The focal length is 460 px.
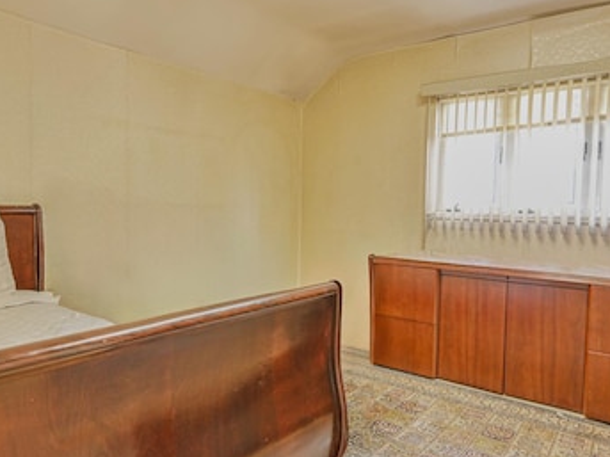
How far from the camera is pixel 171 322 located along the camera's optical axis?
3.30ft

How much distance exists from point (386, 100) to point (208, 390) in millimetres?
3149

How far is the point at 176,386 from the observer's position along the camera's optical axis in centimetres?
106

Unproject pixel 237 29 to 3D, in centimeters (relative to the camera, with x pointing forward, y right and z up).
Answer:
(330, -45, 140)

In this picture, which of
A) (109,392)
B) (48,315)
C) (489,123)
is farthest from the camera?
(489,123)

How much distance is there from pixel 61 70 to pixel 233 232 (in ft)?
5.37

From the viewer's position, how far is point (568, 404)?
2.55 meters

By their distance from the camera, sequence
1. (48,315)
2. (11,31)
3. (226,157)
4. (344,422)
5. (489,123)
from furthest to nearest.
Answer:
(226,157)
(489,123)
(11,31)
(48,315)
(344,422)

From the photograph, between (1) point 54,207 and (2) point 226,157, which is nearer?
(1) point 54,207

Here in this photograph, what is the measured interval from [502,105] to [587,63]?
1.87 ft

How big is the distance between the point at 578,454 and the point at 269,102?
11.1ft

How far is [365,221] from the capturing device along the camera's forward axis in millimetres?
3926

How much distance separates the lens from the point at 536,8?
285cm

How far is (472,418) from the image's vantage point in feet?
8.32

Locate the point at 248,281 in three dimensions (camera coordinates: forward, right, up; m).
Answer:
(4.02, -0.47, -0.46)

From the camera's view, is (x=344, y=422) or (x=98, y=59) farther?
(x=98, y=59)

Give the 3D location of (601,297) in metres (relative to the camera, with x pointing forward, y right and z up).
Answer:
(2.40, 1.66, -0.38)

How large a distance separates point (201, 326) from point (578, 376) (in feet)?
7.85

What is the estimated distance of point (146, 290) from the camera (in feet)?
11.0

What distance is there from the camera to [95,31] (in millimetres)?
2946

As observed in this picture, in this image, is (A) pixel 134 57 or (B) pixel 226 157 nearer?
(A) pixel 134 57

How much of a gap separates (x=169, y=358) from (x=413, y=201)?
2.88 metres

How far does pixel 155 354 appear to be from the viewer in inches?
39.8
